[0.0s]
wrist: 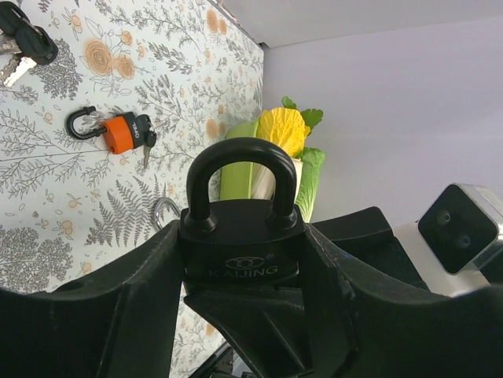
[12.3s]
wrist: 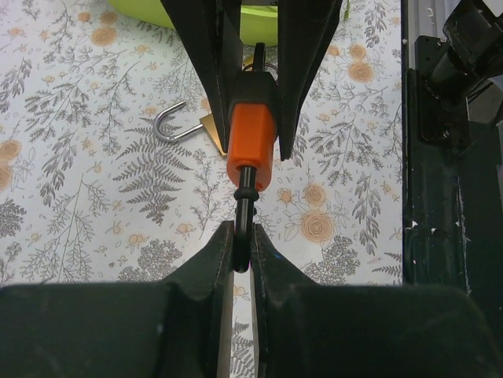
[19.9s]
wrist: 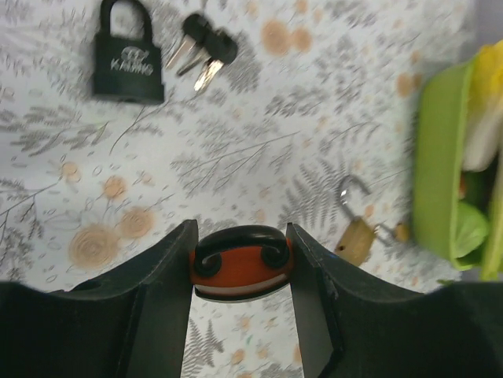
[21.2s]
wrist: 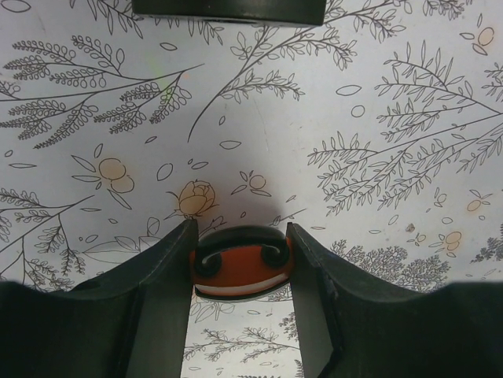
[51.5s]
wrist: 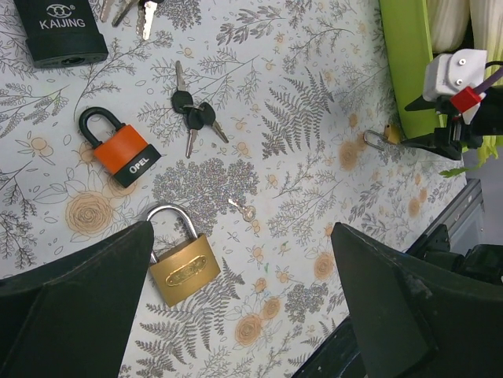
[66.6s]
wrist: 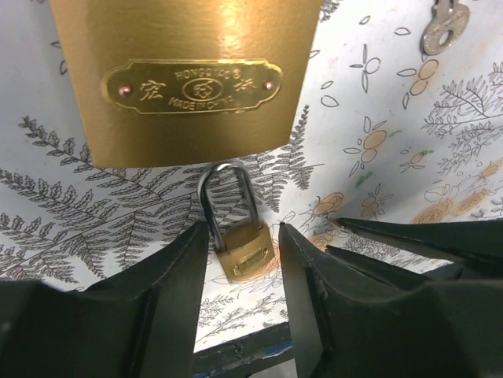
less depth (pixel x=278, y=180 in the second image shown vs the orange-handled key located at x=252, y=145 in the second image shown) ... The orange-handled key located at x=252, y=145 in the second image shown
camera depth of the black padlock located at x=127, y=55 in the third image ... 24 cm
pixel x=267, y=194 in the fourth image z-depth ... 15 cm
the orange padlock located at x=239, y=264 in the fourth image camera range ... 14 cm
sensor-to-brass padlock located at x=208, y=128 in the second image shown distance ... 41 cm
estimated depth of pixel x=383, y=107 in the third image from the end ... 14 cm
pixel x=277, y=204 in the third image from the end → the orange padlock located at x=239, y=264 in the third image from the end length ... 4 cm
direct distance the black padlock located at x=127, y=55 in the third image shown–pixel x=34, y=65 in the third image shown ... 7 cm
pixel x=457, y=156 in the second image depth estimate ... 42 cm
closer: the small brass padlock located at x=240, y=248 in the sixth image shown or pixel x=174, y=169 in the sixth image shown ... Pixel x=174, y=169 in the sixth image shown
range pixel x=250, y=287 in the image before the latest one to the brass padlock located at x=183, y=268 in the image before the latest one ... 11 cm
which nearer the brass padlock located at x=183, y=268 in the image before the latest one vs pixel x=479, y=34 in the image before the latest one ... The brass padlock located at x=183, y=268 in the image before the latest one
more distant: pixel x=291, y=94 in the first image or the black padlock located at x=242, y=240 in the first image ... Pixel x=291, y=94 in the first image
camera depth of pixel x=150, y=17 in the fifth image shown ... 30 cm
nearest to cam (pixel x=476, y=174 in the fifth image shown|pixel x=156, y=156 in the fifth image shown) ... Pixel x=156, y=156 in the fifth image shown
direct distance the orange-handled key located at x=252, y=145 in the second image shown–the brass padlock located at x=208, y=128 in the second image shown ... 29 cm
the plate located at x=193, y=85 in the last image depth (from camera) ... 8 cm
